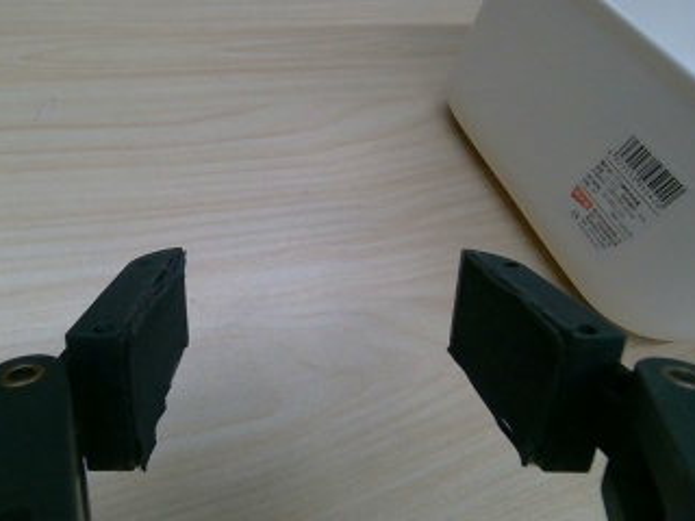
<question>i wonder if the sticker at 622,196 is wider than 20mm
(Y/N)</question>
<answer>Y</answer>
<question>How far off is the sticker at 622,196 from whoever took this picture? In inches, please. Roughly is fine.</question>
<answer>6in</answer>
